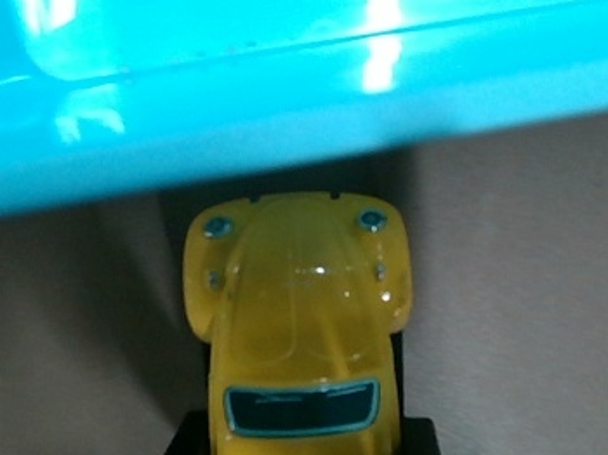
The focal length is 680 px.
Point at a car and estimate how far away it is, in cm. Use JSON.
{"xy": [297, 276], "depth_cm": 13.7}
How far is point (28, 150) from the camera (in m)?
0.142
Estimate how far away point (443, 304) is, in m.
0.167
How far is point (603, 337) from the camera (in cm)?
17.4
